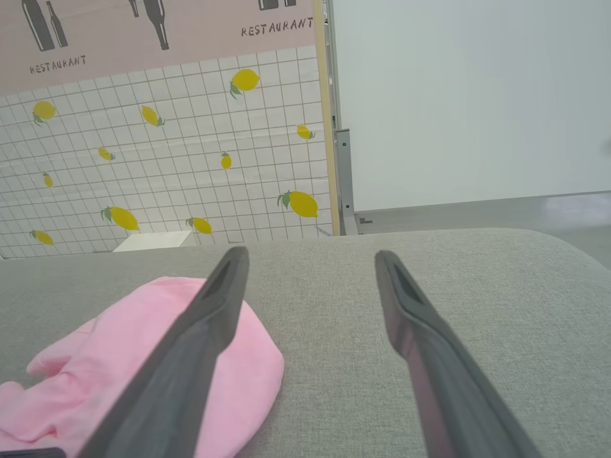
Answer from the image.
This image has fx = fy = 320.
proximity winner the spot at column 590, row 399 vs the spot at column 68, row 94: The spot at column 590, row 399
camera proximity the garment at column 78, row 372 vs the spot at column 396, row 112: The garment at column 78, row 372
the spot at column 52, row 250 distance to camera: 1114mm
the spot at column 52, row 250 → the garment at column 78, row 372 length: 1169mm
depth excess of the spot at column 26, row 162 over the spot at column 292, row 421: 721mm
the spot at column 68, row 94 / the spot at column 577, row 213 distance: 1650mm
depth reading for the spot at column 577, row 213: 1130mm
